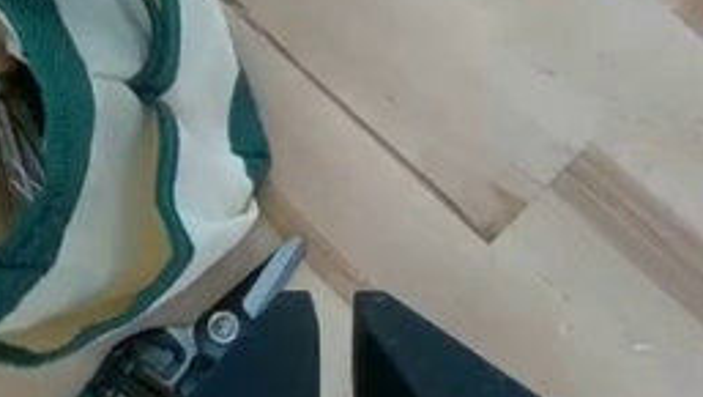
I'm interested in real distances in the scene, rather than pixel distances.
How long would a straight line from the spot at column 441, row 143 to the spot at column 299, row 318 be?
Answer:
It comes to 19.3 centimeters.
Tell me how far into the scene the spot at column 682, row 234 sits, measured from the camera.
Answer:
27.1 centimeters.
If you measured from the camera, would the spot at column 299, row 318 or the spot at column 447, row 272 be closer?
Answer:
The spot at column 299, row 318, I think.
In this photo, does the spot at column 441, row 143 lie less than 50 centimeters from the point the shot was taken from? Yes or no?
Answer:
Yes
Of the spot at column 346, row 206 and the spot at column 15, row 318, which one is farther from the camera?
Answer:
I think the spot at column 346, row 206.
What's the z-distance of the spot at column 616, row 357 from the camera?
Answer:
Maybe 27.0 centimeters.
